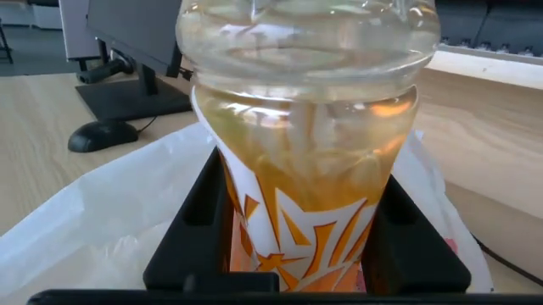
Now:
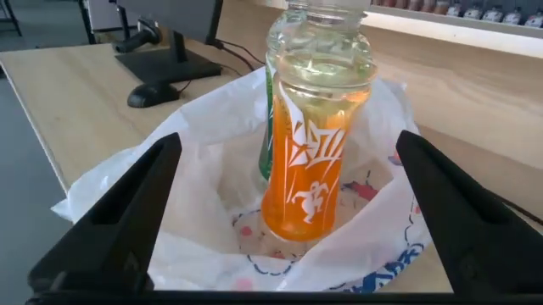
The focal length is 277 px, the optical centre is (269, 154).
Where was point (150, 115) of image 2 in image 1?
[91, 162]
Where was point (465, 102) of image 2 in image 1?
[493, 152]
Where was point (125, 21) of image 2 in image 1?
[104, 50]
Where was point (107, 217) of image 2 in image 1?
on the gripper
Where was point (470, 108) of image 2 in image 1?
[500, 158]
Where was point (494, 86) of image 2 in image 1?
[533, 134]
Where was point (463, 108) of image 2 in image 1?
[491, 158]
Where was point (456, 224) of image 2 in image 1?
on the gripper
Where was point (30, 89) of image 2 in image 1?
out of view
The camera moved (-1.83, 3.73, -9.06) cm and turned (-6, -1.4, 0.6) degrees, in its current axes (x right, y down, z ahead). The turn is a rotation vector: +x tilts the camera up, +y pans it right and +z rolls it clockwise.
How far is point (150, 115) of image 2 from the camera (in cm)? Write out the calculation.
Match in image 1: (91, 162)
Lens distortion: small
With the camera's turn undone = (91, 162) rotated by (6, 1.4, -0.6) degrees = (100, 135)
Parallax in x = 100 - 150 = -50 px
Pixels from centre = 100 - 269 = -169 px
Depth = (focal length × move right - pixels from centre × move ahead) / parallax = (277 × (-1.83) - (-169) × (-9.06)) / (-50) = (-506.91 - 1531.14) / (-50) = -2038.05 / (-50) = 40.8 cm
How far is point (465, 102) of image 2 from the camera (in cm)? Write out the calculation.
Match in image 1: (493, 152)
Lens distortion: small
With the camera's turn undone = (493, 152) rotated by (6, 1.4, -0.6) degrees = (506, 120)
Parallax in x = 506 - 465 = 41 px
Pixels from centre = 506 - 269 = 237 px
Depth = (focal length × move right - pixels from centre × move ahead) / parallax = (277 × (-1.83) - 237 × (-9.06)) / 41 = (-506.91 - (-2147.22)) / 41 = 1640.31 / 41 = 40.0 cm
